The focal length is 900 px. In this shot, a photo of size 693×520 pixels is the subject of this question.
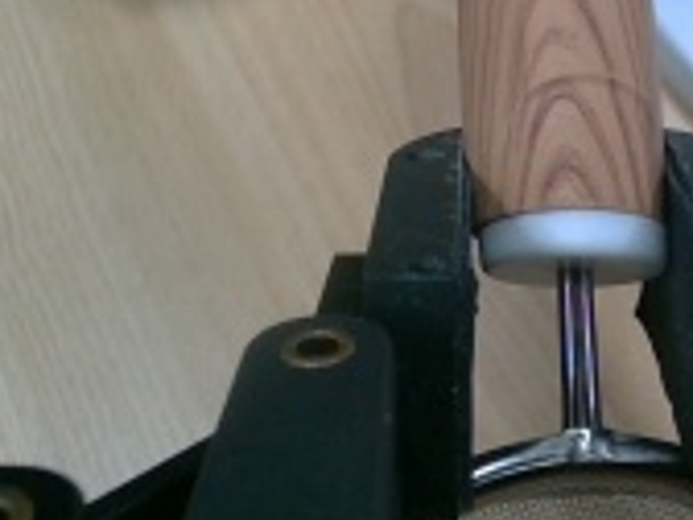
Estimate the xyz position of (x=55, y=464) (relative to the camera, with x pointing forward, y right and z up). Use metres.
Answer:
(0.179, -0.051, -0.037)

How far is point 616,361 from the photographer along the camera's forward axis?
0.15m

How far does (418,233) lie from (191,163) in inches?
4.62

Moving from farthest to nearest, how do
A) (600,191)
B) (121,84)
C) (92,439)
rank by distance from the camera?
(121,84) → (92,439) → (600,191)

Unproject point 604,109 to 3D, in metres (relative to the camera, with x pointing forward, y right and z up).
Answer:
(0.091, 0.027, 0.016)

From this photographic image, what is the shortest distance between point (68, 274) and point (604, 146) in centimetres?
13.2

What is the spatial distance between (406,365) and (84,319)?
0.403 ft

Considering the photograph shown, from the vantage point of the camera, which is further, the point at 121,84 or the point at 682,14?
the point at 121,84

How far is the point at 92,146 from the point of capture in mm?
204

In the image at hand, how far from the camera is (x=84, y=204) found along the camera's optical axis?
0.652 feet

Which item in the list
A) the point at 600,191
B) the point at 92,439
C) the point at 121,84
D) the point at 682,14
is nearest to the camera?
the point at 600,191

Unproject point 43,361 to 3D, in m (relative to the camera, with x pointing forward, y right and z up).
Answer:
(0.189, -0.057, -0.019)

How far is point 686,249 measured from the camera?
83 mm

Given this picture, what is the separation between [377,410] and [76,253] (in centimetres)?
14.1

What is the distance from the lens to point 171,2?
0.21m

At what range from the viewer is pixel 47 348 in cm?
18.9

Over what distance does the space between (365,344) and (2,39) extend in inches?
7.15

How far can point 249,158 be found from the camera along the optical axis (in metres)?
0.19

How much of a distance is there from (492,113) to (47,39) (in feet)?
0.51

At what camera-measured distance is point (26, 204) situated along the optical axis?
0.20 m

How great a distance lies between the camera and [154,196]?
0.19 meters

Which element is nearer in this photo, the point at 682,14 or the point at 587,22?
the point at 587,22
